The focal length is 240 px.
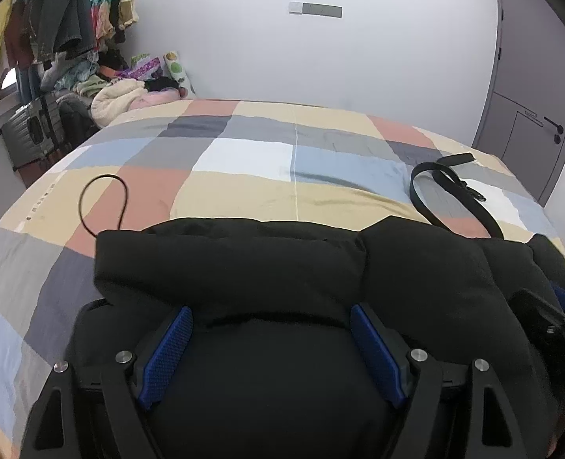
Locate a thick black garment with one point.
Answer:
[295, 265]

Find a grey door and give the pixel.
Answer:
(532,84)

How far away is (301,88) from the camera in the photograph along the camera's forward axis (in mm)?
1492

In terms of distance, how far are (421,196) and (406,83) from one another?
1.44 m

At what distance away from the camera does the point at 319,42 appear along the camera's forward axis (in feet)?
4.07

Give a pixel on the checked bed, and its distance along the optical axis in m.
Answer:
(244, 155), 0.477 m

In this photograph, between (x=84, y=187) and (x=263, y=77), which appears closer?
(x=84, y=187)

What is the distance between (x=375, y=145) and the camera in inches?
22.30

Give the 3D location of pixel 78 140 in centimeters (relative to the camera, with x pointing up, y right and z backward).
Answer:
(65.0, -141.3, -116.0)

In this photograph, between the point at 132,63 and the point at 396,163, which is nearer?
the point at 396,163

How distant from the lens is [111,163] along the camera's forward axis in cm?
46.3

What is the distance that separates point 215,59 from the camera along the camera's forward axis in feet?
4.54

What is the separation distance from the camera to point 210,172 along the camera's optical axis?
0.42 m

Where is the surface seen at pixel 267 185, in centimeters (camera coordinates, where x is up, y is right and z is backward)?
(7.4, -2.5, -40.0)

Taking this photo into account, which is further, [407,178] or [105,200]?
[407,178]

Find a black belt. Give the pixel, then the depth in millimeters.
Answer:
(449, 190), 435 millimeters

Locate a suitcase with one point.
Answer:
[31, 131]

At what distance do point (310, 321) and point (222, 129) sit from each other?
0.59 meters

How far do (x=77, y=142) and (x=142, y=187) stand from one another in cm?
151.6

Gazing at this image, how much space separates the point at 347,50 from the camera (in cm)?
124.4

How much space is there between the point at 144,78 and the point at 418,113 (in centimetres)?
199.3

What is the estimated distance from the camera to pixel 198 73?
1.46m
